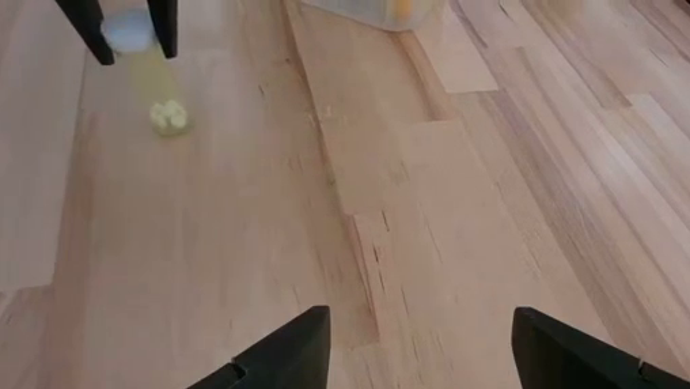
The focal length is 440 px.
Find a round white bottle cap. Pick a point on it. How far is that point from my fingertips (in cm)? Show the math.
Where the fingertips would meet: pixel (427, 324), depth ~ 10.9 cm
Round white bottle cap: pixel (126, 27), depth ~ 21.1 cm
Forward = object depth - fingertip depth = 21.1 - 10.9 = 10.2 cm
Right of the fingertips ~ -13.5 cm
Down from the fingertips ~ -12.5 cm
Total distance = sqrt(forward**2 + right**2 + down**2) = sqrt(10.2**2 + (-13.5)**2 + (-12.5)**2) = 21.0 cm
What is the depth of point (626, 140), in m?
0.303
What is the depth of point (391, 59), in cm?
32.5
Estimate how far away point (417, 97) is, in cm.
30.3
